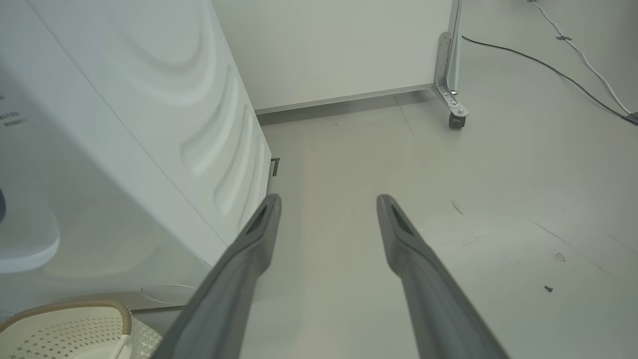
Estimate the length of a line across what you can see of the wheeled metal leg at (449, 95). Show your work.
True size ≈ 25.7 cm
Opposite edges: (439, 46), (456, 128)
Apparent size = √((456 - 439)² + (128 - 46)²) = 84 px
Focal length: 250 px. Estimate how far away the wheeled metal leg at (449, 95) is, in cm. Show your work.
Depth = focal length × true size / apparent size = 250 × 25.7 / 84 = 76.5 cm
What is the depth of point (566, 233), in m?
0.491
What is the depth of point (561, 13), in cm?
132.9
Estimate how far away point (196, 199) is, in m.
0.347
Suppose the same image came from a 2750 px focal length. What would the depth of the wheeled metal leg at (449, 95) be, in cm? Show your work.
Depth = focal length × true size / apparent size = 2750 × 25.7 / 84 = 841.4 cm
